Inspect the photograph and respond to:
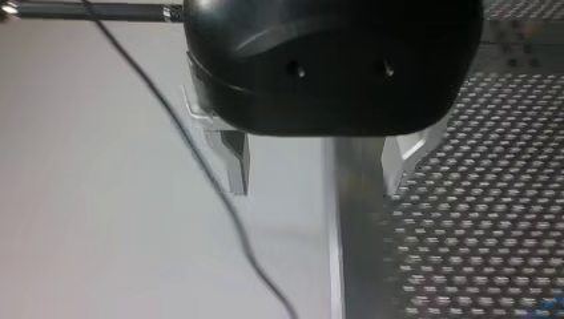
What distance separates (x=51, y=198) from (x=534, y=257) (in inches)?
19.59

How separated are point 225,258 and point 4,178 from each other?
0.871ft

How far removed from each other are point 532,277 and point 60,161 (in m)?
0.511

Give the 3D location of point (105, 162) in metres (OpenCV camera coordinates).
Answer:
(-0.207, -0.011, 0.465)

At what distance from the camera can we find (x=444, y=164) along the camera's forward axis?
46.2 cm

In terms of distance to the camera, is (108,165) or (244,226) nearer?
(244,226)

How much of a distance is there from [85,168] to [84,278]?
13.6cm

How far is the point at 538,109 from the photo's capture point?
0.518 meters

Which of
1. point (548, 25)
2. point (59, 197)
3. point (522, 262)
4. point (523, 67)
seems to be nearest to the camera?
point (522, 262)

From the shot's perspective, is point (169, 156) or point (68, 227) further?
point (169, 156)

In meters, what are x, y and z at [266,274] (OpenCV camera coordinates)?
(-0.019, 0.098, 0.388)

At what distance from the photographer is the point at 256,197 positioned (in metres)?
0.441

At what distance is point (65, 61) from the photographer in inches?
22.39

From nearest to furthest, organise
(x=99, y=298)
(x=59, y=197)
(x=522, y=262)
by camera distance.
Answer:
(x=99, y=298) < (x=522, y=262) < (x=59, y=197)

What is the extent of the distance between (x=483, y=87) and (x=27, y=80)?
0.609 m

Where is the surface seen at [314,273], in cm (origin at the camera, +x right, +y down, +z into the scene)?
(2.7, 9.7, 38.9)

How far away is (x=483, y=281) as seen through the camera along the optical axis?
380 mm

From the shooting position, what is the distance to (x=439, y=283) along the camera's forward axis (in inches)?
14.78

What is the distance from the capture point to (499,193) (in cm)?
44.1

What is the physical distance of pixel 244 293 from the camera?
0.376 meters

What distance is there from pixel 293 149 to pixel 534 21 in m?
0.454

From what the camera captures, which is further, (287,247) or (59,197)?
(59,197)

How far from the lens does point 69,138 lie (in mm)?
485
